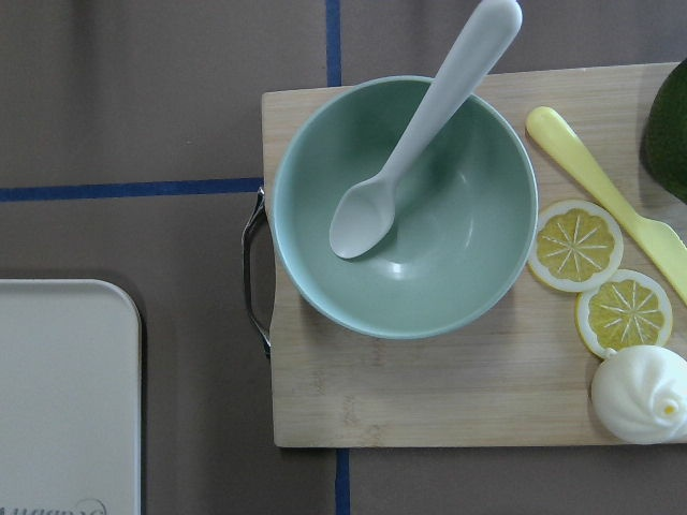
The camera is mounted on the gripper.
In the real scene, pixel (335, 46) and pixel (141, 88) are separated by 14.4 centimeters, point to point.
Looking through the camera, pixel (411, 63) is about 34.3 centimeters away.
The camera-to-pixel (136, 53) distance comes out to 36.2 centimeters.
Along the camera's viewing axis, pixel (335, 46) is 34.8 centimeters out.
